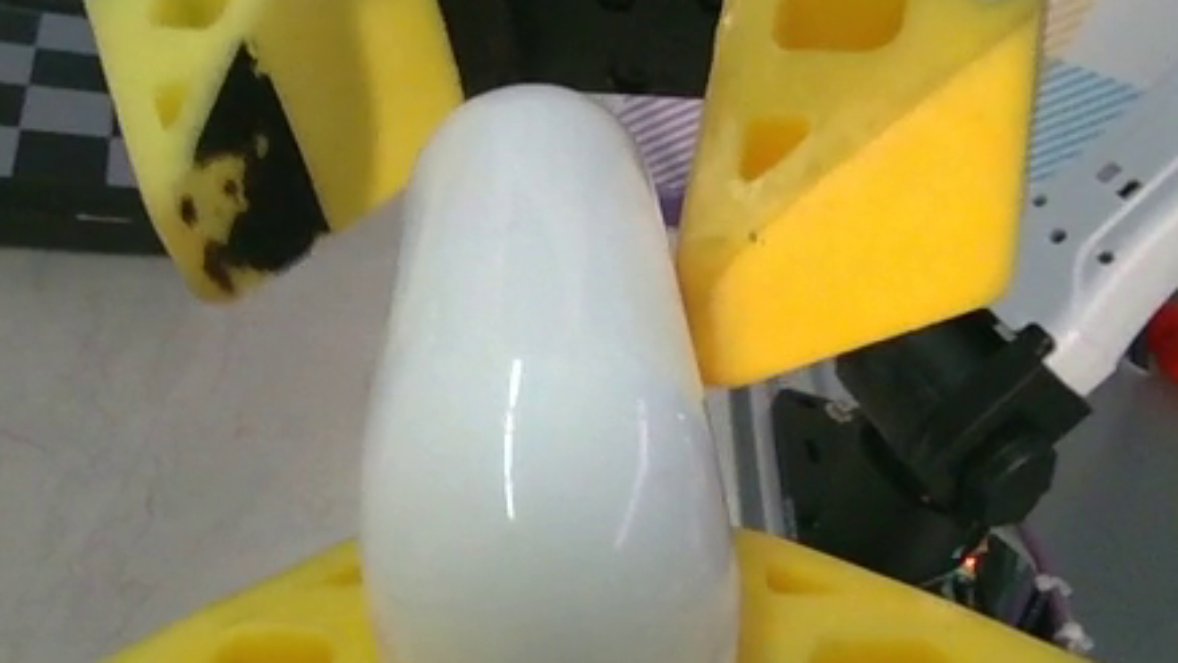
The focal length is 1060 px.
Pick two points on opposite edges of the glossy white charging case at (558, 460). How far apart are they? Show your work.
Actual span ~ 2.0 cm
Opposite edges: (363, 460), (717, 460)
Span in the image = 717 - 363 = 354 px
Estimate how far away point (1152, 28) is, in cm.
68.7
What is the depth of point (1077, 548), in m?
0.543
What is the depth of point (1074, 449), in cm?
61.6
